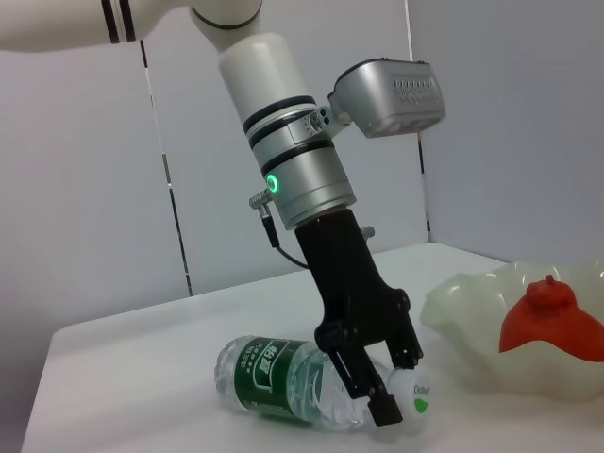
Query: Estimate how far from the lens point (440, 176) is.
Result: ~89.9 centimetres
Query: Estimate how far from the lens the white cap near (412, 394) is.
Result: ~37.8 centimetres
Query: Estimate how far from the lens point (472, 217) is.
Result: ~84.0 centimetres
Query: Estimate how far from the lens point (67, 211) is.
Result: ~80.6 centimetres
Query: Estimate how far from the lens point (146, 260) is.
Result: ~84.8 centimetres
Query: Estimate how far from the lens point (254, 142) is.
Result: ~39.0 centimetres
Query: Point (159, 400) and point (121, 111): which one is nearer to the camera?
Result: point (159, 400)
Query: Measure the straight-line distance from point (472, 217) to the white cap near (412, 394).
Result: ~50.8 centimetres
